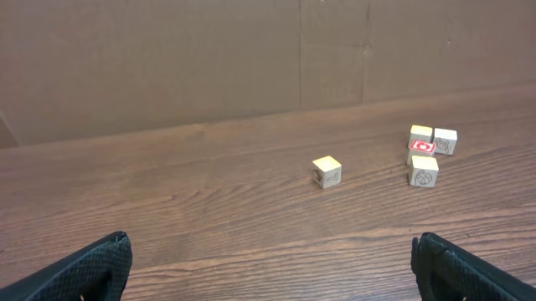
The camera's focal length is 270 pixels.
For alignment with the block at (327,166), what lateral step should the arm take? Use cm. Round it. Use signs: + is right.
8
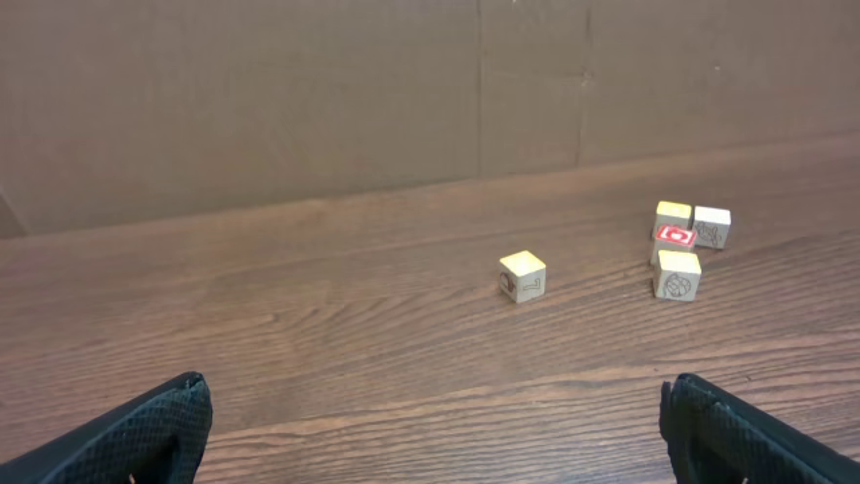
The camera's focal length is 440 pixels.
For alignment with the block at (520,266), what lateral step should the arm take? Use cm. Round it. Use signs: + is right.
8
